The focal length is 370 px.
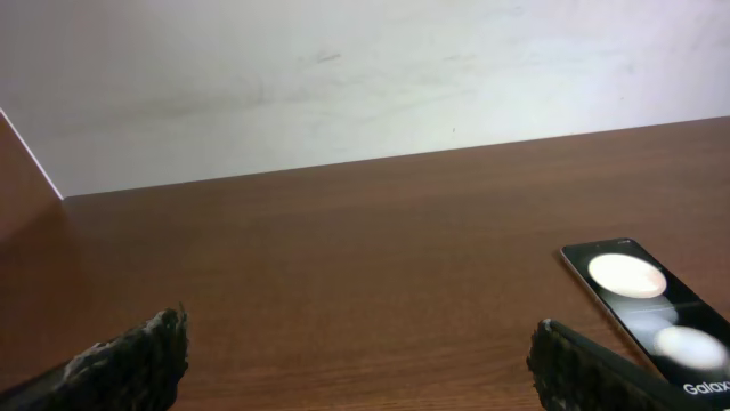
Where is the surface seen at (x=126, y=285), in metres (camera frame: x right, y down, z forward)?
(-0.271, 0.090, 0.415)

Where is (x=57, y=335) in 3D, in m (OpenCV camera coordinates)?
(-0.302, 0.126, 0.359)

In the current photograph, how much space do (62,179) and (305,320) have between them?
58.7cm

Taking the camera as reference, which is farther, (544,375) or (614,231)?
(614,231)

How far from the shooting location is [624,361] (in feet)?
0.232

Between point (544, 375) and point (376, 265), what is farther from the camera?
point (376, 265)

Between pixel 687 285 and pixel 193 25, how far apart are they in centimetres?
65.4

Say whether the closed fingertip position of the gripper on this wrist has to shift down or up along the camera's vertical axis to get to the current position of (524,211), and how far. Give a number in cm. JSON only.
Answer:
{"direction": "up", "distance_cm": 2.7}

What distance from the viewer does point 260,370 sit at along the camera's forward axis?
0.971 ft

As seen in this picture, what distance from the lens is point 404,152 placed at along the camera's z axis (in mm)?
626

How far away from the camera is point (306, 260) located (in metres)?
0.413

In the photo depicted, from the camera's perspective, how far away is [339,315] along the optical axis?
33.6 cm

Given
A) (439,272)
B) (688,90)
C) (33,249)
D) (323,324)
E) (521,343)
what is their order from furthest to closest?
(688,90) > (33,249) > (439,272) > (323,324) > (521,343)

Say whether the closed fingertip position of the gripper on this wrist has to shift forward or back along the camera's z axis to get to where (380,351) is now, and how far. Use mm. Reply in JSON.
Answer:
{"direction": "forward", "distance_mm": 202}

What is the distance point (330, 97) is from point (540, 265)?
1.278 feet

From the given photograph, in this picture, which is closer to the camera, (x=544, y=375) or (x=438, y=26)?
(x=544, y=375)

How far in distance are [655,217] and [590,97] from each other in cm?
26.1

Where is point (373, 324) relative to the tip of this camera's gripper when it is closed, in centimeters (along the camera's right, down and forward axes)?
(0.8, 6.9, 22.7)

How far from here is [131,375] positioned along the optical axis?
2.89 inches

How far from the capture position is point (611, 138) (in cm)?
58.3

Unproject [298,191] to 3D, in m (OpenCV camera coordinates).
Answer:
(-0.103, -0.023, 0.567)

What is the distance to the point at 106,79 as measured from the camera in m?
0.561

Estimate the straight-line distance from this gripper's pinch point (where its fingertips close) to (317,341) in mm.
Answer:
236

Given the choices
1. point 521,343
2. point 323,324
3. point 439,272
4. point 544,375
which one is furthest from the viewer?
point 439,272

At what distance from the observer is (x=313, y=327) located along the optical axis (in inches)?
12.91

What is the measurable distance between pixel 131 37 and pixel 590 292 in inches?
26.01

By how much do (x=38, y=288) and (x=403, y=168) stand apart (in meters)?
0.497
